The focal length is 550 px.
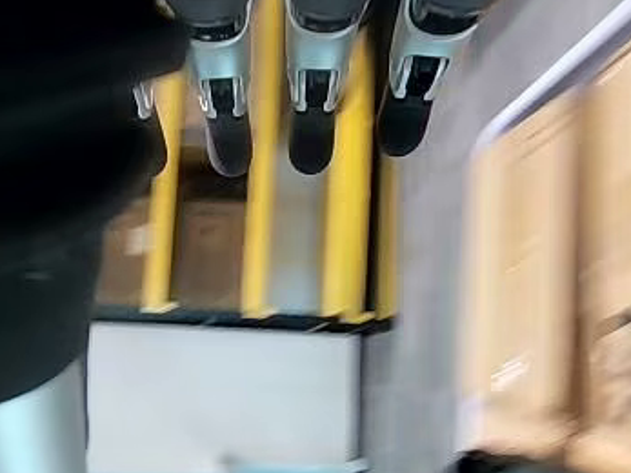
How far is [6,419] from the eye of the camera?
7.2 cm

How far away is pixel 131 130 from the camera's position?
0.196 ft

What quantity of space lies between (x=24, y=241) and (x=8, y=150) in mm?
10

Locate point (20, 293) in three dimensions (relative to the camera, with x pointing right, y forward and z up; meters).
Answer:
(-0.034, 0.061, -0.007)

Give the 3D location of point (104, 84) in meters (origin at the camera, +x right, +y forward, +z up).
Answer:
(-0.020, 0.052, 0.015)

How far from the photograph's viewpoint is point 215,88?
0.476ft

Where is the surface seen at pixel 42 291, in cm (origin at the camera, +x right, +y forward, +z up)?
(-3.3, 6.3, -0.7)

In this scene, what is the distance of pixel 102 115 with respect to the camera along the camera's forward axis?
0.055 meters

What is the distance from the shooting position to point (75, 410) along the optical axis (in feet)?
0.276

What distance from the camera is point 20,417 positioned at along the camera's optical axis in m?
0.074

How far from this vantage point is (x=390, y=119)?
0.560 feet

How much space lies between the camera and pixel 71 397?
0.081m

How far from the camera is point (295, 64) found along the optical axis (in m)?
0.145

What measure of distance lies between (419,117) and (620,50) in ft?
0.919
